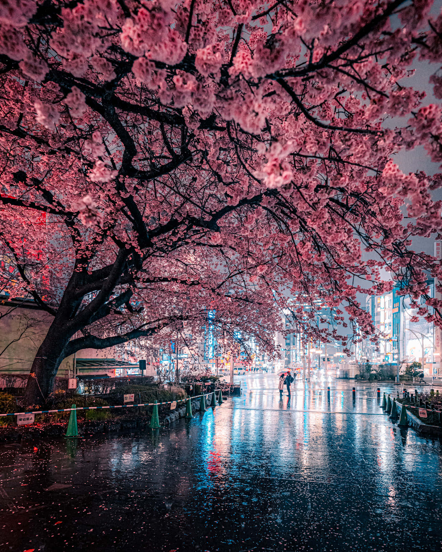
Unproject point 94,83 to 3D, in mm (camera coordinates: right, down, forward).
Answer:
(-2998, -4578, 8240)

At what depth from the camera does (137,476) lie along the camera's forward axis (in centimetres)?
769

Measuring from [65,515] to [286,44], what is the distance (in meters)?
7.61

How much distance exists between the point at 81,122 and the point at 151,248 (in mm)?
4246

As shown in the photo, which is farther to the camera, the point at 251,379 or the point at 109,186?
the point at 251,379

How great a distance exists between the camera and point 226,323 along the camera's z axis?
18487 millimetres

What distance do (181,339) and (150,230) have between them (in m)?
13.8

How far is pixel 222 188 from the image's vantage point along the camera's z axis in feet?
25.9

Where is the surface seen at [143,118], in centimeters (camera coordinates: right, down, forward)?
(-164, -336, 738)

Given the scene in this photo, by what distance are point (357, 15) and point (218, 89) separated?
1.97m

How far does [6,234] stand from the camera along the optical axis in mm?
14077

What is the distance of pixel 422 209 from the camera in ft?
16.7

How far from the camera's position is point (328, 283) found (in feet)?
33.5

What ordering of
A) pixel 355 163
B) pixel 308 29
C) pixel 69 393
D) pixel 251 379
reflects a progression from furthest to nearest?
pixel 251 379 > pixel 69 393 > pixel 355 163 > pixel 308 29

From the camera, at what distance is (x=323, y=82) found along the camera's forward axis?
4.56 meters

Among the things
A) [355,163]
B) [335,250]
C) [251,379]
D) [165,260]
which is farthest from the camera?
[251,379]

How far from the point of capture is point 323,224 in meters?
6.11

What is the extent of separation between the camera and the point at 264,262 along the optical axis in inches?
487

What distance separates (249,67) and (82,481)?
8331 millimetres

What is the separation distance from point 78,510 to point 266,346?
13.8 metres

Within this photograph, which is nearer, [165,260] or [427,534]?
[427,534]

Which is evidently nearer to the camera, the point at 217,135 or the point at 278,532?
the point at 278,532

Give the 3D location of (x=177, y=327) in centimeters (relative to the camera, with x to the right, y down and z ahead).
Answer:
(-237, 284, 1875)
